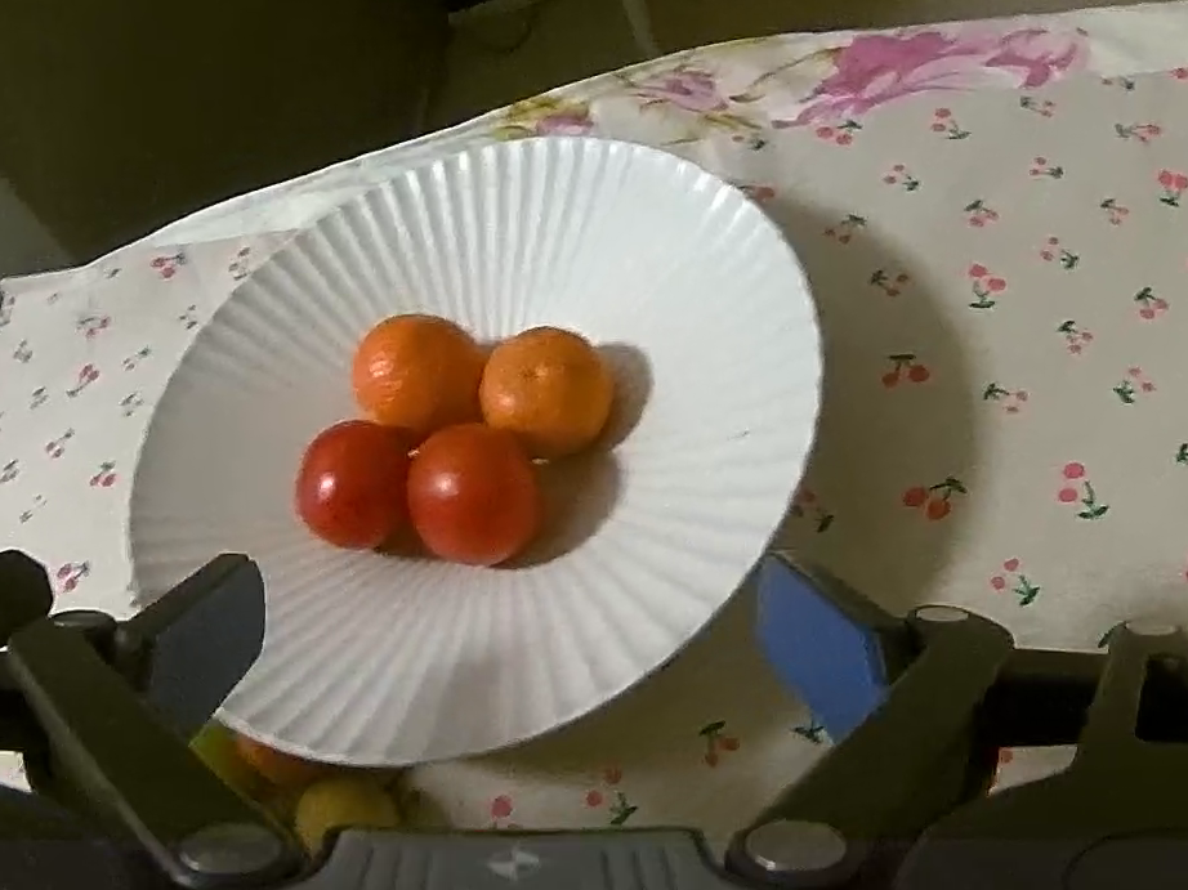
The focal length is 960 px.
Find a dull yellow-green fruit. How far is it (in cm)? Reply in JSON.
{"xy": [335, 803], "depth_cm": 22.3}
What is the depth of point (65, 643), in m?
0.086
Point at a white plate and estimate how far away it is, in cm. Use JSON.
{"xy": [392, 658], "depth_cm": 23.9}
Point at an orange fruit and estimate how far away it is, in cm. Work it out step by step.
Location: (543, 379)
Endpoints: (492, 351), (603, 426)
Size in the image = √((603 - 492)² + (426 - 351)²) = 134 px
Physical size ≈ 3.8 cm
Distance from the camera = focal length · physical size / size in the image = 960 · 3.8 / 134 = 27.2 cm
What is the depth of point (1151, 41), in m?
0.314
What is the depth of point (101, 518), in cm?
35.1
